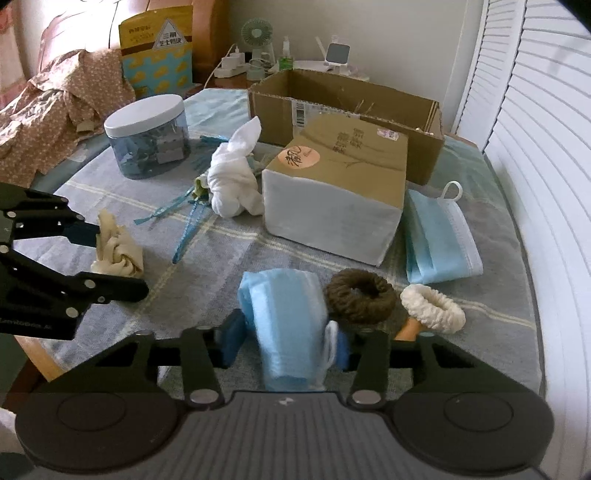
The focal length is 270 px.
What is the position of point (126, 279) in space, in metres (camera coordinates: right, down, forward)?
(-0.108, 0.016, 0.161)

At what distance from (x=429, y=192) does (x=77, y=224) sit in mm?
335

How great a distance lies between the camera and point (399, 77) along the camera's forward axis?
29.88 inches

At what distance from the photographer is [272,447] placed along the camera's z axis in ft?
0.139

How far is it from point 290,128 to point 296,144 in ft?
0.366

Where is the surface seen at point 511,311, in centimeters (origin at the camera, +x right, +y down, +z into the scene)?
(18.8, 4.7, 17.2)

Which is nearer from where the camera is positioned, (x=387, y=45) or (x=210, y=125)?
(x=210, y=125)

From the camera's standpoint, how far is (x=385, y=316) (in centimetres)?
16.1

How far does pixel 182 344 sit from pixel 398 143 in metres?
0.226

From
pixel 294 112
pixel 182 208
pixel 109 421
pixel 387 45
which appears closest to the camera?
pixel 109 421

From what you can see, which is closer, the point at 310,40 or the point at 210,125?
the point at 210,125

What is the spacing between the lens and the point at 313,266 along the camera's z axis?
0.659 ft

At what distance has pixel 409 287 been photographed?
0.168 meters

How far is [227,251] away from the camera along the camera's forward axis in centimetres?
20.7

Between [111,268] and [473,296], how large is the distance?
0.273m

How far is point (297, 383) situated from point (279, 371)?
0.011 meters

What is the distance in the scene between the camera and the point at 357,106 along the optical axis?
355 millimetres

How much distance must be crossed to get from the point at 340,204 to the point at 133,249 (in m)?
0.152

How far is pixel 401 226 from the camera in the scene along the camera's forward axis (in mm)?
227

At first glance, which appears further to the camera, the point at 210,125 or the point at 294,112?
the point at 210,125

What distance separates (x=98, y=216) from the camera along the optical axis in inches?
6.96

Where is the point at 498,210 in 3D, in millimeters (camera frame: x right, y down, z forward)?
(248, -53, 252)

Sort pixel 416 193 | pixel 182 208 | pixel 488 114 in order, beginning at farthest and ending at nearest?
pixel 488 114 > pixel 182 208 > pixel 416 193
